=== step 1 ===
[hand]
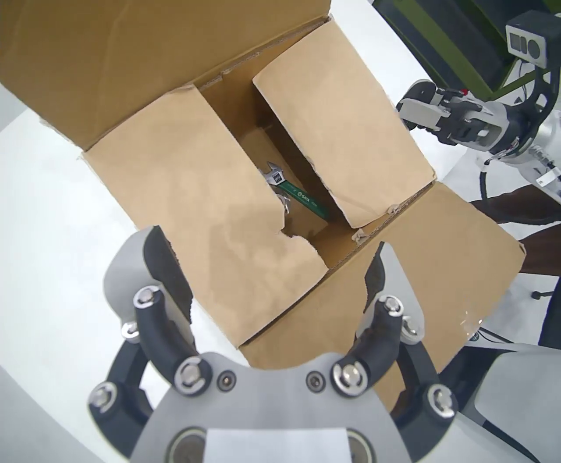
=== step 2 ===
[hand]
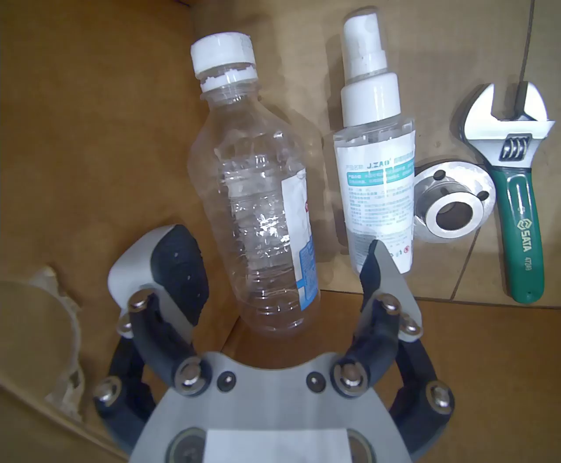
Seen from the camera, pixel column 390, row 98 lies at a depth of 10cm.
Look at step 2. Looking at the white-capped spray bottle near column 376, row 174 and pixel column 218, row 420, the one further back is the white-capped spray bottle near column 376, row 174.
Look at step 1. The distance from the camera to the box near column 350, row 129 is 25cm.
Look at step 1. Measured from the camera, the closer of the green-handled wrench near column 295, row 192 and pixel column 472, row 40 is the green-handled wrench near column 295, row 192.
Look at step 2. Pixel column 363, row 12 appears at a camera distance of 10cm.
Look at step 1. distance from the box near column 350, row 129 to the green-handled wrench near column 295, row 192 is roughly 15cm
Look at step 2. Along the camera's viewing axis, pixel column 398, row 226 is 13cm out.
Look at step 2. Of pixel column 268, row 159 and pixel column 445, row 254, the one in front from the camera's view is pixel column 268, row 159.
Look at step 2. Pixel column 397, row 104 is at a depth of 11cm.
